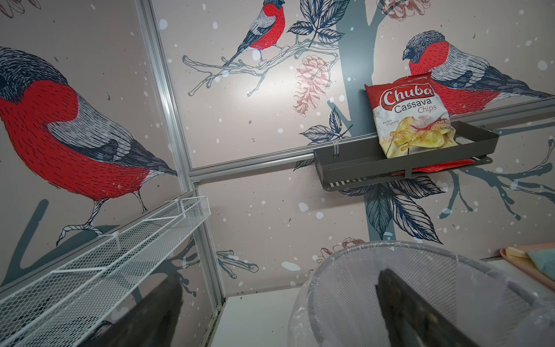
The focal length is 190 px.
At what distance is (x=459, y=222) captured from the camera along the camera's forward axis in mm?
634

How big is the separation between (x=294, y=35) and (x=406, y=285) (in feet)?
2.164

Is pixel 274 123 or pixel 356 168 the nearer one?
pixel 356 168

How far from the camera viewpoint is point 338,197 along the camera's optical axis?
0.649 m

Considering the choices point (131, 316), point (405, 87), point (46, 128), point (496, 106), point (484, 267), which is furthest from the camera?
point (496, 106)

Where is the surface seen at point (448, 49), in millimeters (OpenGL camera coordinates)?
(501, 328, -565)

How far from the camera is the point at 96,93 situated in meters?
0.393

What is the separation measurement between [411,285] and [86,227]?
0.562m

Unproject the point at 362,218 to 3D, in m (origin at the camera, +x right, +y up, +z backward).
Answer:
(0.288, -0.152, -0.654)

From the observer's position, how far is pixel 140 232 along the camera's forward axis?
0.388 m

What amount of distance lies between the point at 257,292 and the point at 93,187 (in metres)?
0.578

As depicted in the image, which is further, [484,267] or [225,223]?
[225,223]

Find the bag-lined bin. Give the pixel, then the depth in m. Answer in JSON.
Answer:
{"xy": [390, 249], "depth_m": 0.337}

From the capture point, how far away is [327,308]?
0.273 meters

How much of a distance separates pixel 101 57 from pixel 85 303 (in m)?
0.440

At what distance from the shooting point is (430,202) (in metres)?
0.633

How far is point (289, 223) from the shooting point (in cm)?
66.8

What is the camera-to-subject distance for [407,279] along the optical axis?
1.078 ft
